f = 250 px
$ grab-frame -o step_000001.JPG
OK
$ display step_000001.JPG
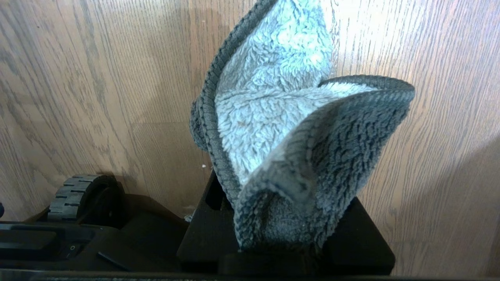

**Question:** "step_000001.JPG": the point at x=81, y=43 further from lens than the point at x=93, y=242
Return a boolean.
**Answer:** True

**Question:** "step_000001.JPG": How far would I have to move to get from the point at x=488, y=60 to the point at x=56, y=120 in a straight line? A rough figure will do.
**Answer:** Approx. 79 cm

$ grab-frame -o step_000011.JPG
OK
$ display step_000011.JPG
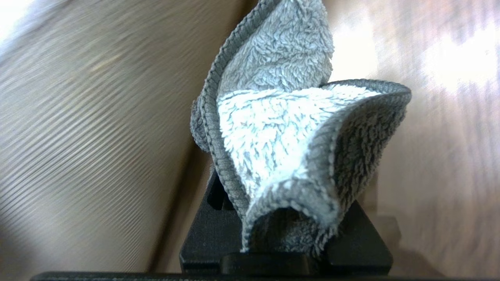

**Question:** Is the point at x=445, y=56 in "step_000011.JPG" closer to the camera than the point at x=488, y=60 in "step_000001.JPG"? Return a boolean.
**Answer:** True

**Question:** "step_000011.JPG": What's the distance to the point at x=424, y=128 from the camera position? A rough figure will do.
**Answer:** Approx. 15 cm

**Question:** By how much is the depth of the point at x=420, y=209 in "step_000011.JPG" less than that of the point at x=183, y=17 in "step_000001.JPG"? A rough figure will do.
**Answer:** 27 cm

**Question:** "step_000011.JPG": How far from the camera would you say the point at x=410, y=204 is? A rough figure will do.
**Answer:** Approx. 15 cm

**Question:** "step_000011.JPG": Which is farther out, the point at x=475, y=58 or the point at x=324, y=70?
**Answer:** The point at x=475, y=58

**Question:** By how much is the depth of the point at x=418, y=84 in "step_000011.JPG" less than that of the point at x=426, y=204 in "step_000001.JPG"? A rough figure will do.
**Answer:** 38 cm

